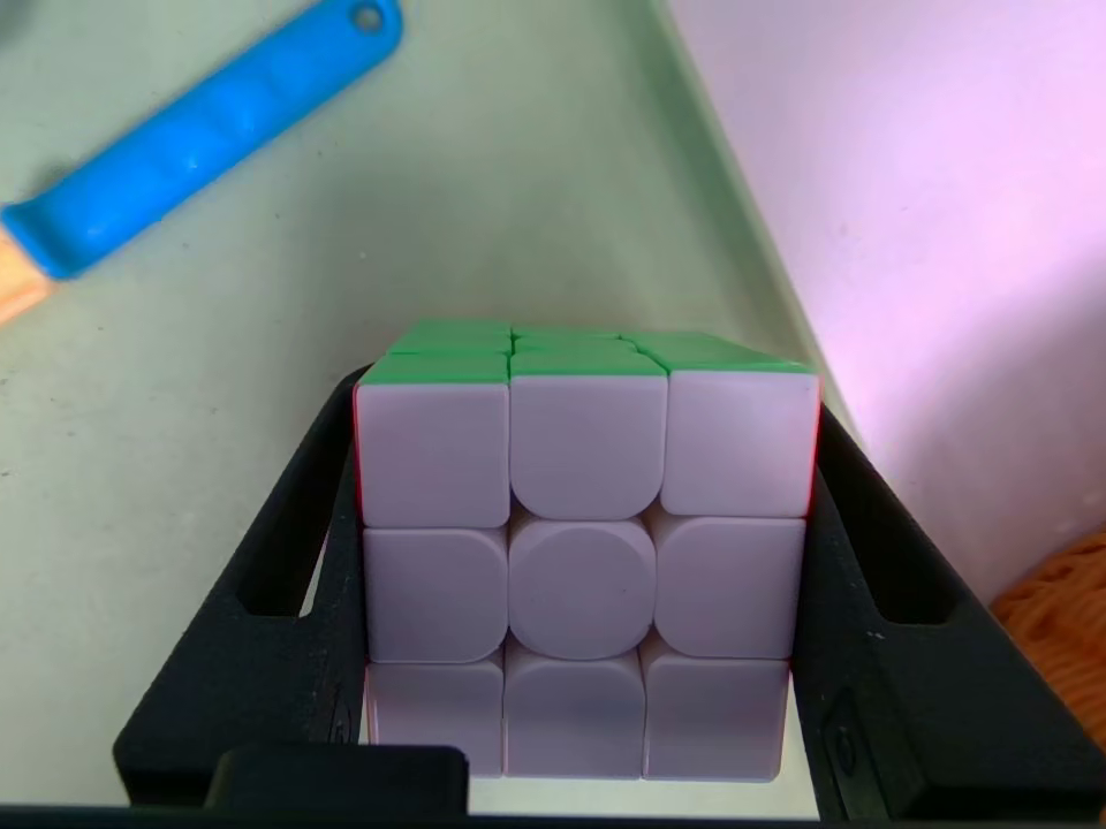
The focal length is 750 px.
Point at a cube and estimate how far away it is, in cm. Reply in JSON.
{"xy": [581, 541], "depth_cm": 10.1}
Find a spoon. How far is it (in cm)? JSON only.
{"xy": [103, 196], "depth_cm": 13.0}
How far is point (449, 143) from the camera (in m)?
0.14
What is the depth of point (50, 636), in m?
0.15
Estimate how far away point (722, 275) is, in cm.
16.0
